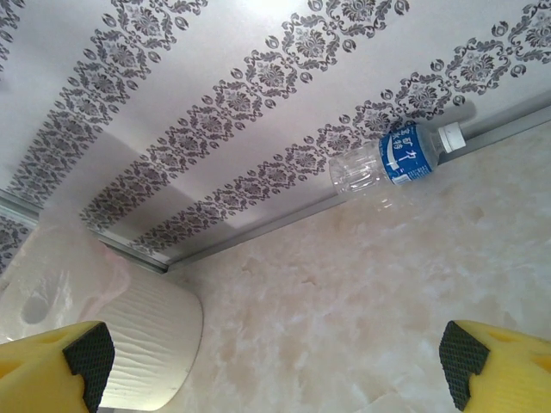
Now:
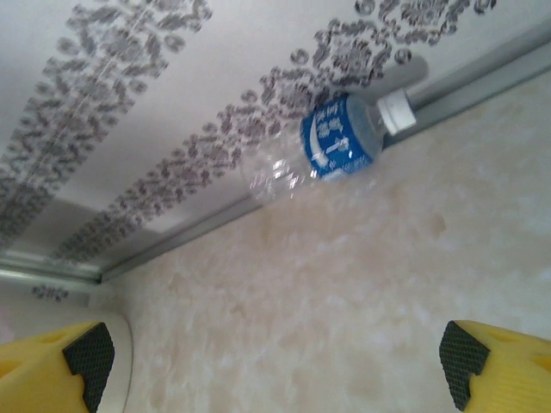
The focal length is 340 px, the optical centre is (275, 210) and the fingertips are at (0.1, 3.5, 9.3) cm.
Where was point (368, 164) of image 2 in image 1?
[426, 173]
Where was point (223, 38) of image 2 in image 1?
[339, 77]
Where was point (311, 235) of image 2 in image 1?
[376, 224]
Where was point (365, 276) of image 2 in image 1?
[419, 249]
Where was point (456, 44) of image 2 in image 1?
[497, 95]
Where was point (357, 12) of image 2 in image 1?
[431, 69]
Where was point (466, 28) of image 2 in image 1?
[504, 85]
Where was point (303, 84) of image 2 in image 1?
[384, 114]
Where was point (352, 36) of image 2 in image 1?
[425, 84]
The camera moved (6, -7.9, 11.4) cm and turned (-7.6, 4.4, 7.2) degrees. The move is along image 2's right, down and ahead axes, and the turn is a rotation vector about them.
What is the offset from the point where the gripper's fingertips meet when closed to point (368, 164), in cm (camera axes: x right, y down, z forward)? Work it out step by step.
Same point in image 1: (426, 173)
Lens distortion: small
With the camera's turn undone = (426, 173) rotated by (7.6, -4.4, -7.2) degrees = (391, 111)
Disparity in y = 111 - 164 = -53 px
Pixels from centre = 111 - 210 = -99 px
Depth = (focal length * move down - pixels from centre * move ahead) / disparity = (340 * (-7.9) - (-99) * 11.4) / (-53) = (-2686 - (-1128.6)) / (-53) = -1557.4 / (-53) = 29.4 cm
Right of the camera = (x - centre x) * depth / focal length = (368 - 275) * 29.4 / 340 = 8.0 cm
Down from the camera = (y - centre y) * depth / focal length = (164 - 210) * 29.4 / 340 = -4.0 cm
From the fingertips = (right, down, depth) - fingertips = (8.0, -4.0, 29.4) - (0.1, 3.5, 9.3) = (7.9, -7.5, 20.1) cm
Between the fingers? no
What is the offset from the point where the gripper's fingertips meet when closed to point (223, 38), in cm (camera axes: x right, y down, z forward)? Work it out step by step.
Same point in image 1: (339, 77)
Lens distortion: small
With the camera's turn undone = (339, 77) rotated by (7.6, -4.4, -7.2) degrees = (295, 18)
Disparity in x = 295 - 223 = 72 px
Pixels from centre = 295 - 275 = 20 px
Depth = (focal length * move right - pixels from centre * move ahead) / disparity = (340 * 6 - 20 * 11.4) / 72 = (2040 - 228) / 72 = 1812 / 72 = 25.2 cm
Right of the camera = (x - centre x) * depth / focal length = (223 - 275) * 25.2 / 340 = -3.9 cm
Down from the camera = (y - centre y) * depth / focal length = (38 - 210) * 25.2 / 340 = -12.7 cm
From the fingertips = (right, down, depth) - fingertips = (-3.9, -12.7, 25.2) - (0.1, 3.5, 9.3) = (-4.0, -16.2, 15.9) cm
Between the fingers? no
